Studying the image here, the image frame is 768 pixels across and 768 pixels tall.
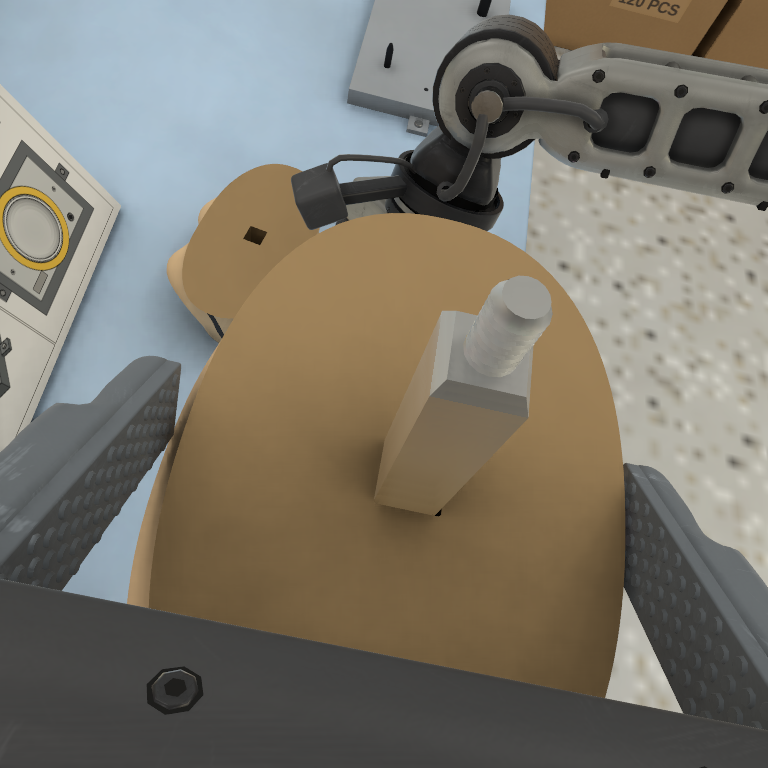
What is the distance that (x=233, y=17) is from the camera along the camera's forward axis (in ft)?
2.449

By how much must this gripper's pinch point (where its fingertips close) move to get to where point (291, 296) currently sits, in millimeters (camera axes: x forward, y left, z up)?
(0, 26, 37)

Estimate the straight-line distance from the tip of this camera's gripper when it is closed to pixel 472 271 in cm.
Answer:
5.1

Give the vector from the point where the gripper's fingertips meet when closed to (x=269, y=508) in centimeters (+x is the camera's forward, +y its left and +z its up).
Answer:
(-2.2, 2.7, -1.0)

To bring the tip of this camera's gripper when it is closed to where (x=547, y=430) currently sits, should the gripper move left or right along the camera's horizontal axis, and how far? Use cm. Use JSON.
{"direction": "right", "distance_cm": 3.5}

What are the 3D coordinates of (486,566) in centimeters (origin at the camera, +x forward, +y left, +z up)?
(13.2, -2.2, -3.9)

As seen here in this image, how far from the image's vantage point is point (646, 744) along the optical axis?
0.199 feet

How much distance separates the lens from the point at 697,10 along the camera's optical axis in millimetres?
1841

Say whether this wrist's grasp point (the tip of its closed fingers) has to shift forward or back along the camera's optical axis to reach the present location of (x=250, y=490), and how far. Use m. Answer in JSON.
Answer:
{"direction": "back", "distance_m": 0.021}

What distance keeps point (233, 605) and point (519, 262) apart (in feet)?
0.364

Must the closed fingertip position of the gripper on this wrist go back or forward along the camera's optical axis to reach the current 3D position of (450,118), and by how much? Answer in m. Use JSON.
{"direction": "forward", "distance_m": 0.171}

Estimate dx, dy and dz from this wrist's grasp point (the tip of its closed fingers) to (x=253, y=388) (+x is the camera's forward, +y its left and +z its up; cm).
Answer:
(-1.1, 3.3, 1.5)

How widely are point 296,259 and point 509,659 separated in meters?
0.104

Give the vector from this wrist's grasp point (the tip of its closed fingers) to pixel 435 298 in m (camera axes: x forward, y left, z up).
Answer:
(0.007, -0.010, 0.037)

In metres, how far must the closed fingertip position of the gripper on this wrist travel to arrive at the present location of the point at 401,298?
0.038

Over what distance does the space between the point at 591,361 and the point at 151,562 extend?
0.368 feet

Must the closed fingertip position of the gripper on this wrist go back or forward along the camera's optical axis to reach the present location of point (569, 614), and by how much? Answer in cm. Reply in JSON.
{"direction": "back", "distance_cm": 2.2}

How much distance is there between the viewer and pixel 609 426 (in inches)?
5.93

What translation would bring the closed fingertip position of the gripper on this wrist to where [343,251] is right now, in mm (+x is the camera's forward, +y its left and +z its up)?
(9, 14, 50)

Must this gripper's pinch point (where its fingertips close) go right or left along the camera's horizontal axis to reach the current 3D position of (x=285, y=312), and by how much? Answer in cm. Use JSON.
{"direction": "left", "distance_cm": 2.7}
